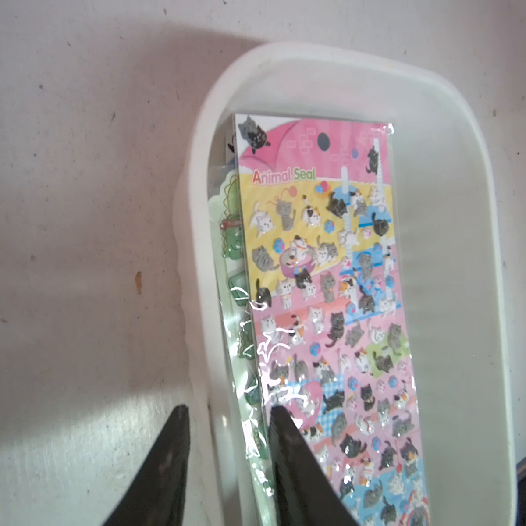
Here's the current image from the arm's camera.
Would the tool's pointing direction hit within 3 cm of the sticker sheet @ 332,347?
No.
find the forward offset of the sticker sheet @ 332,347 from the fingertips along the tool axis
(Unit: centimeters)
Roughly 5.2 cm ahead of the tips.
